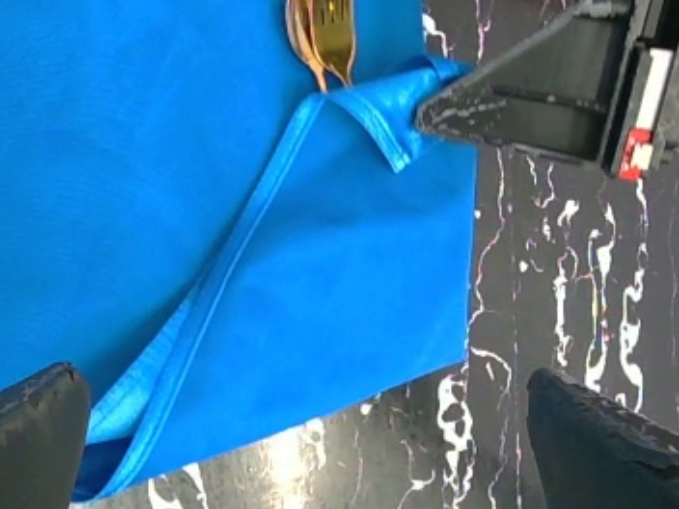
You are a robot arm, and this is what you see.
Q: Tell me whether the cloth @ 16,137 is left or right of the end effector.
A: left
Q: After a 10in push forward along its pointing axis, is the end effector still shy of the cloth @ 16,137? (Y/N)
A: N
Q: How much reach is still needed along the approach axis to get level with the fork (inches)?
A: 9.0
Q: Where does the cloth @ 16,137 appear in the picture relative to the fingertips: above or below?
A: above
